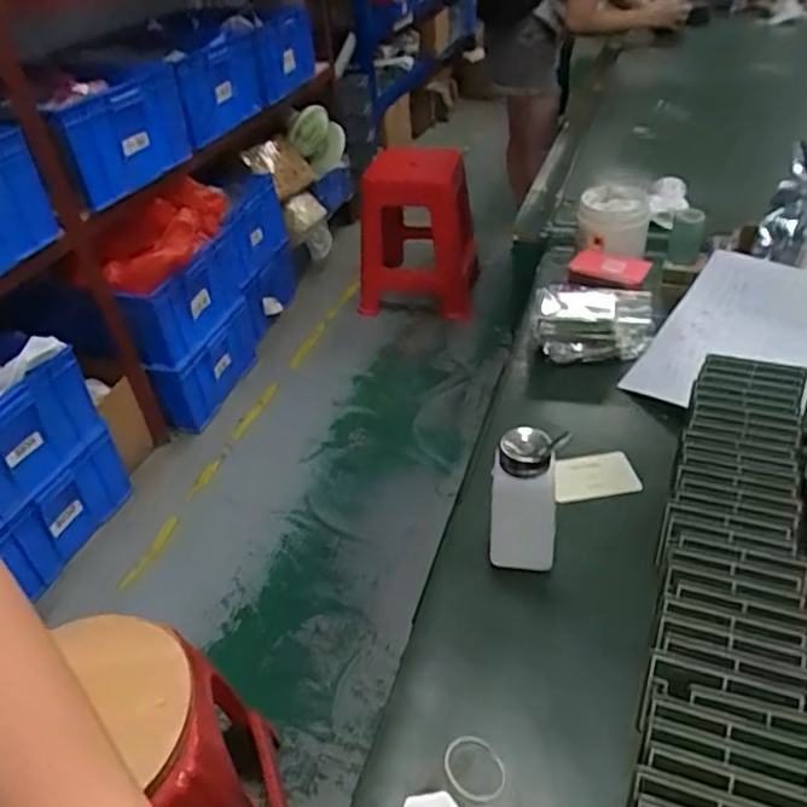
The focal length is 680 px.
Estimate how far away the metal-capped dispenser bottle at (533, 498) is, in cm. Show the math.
Endpoints: (534, 427), (515, 569)
Real size ≈ 12.0 cm
Size in pixels = √((534 - 515)² + (569 - 427)²) = 143 px
Depth = focal length × real size / size in pixels = 680 × 12.0 / 143 = 57.1 cm
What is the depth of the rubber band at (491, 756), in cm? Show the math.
Endpoints: (474, 736), (474, 803)
Real size ≈ 4.7 cm
Size in pixels = 803 - 736 = 67 px
Depth = focal length × real size / size in pixels = 680 × 4.7 / 67 = 47.7 cm
